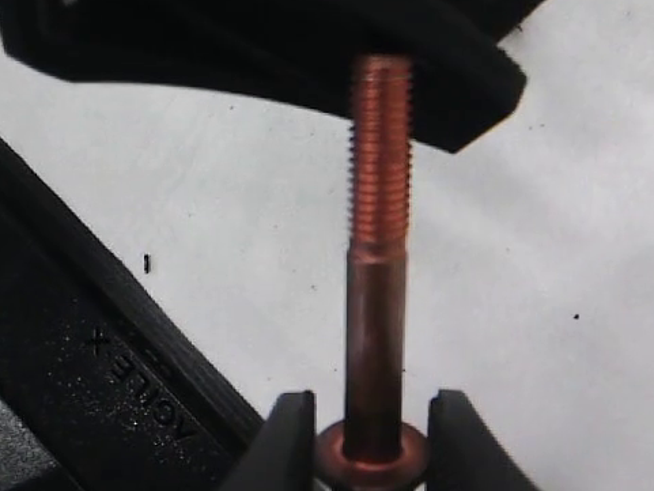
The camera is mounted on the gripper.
Q: Report the depth value at the copper bolt located at <375, 278>. Measure in millimeters. A rough figure will do. Return JSON.
A: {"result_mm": 95}
Q: which is deeper pixel <48, 448> or pixel <524, 461>
Return JSON.
A: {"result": "pixel <48, 448>"}
Q: Given pixel <645, 238> and pixel <98, 166>, return the one farther from the camera. Return JSON.
A: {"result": "pixel <98, 166>"}
Q: Estimate the camera's range to pixel <630, 369>. Measure in millimeters. A rough figure will do. Return JSON.
A: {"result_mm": 236}
